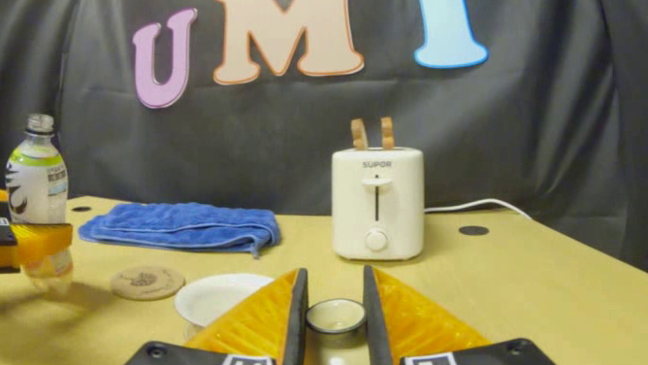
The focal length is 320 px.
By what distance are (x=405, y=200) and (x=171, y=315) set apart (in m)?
0.32

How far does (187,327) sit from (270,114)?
621mm

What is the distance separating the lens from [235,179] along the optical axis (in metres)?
0.80

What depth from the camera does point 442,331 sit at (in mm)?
89

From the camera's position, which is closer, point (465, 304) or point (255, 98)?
point (465, 304)

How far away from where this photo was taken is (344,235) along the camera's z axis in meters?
0.43

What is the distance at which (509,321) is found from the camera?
22.7 cm

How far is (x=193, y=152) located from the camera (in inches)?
31.51

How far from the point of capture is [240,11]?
700 millimetres

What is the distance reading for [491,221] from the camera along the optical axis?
566mm

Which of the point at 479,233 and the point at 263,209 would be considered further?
the point at 263,209

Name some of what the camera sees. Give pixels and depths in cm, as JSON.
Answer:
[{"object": "white toaster", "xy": [377, 201], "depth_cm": 40.6}, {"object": "teacup lid", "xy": [336, 348], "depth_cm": 11.5}, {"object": "coaster", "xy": [146, 282], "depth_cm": 31.6}, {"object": "towel", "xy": [180, 226], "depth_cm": 48.4}]

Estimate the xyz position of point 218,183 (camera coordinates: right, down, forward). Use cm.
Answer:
(-28.3, 0.9, 80.8)

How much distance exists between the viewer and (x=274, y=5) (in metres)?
0.68

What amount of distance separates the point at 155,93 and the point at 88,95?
33.2 centimetres

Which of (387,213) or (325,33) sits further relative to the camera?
(325,33)

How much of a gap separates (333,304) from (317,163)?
63.3 centimetres

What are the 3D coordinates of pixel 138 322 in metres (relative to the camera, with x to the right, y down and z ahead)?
(-0.175, 0.157, 0.231)
